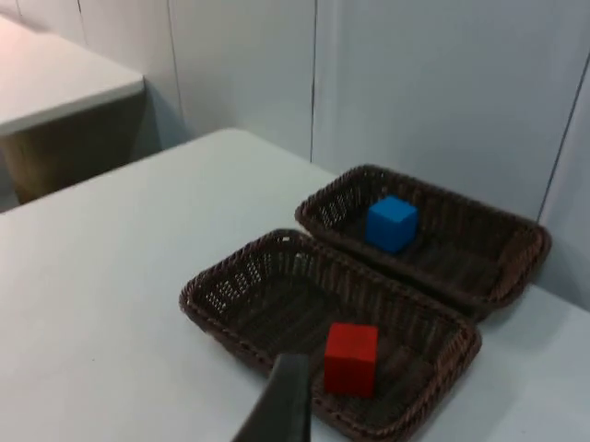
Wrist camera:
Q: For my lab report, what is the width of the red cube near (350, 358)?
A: 4.8 cm.
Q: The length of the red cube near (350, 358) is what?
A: 7.2 cm.
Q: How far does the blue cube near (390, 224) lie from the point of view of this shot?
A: 72.7 cm.
